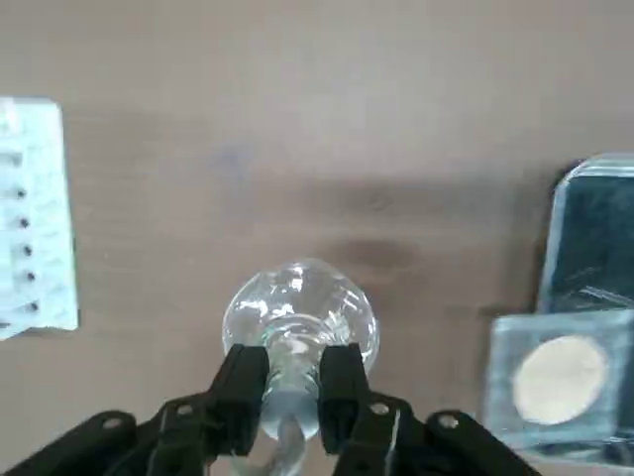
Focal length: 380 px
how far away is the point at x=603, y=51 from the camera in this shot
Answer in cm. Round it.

Looks like 28 cm.

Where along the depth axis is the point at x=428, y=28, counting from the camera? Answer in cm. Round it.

Around 29 cm.

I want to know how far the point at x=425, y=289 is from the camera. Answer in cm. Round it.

It's roughly 34 cm from the lens.

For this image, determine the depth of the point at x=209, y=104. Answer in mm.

Close to 327 mm.

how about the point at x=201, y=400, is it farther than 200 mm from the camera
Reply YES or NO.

NO.

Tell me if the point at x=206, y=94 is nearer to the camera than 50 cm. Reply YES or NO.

YES.

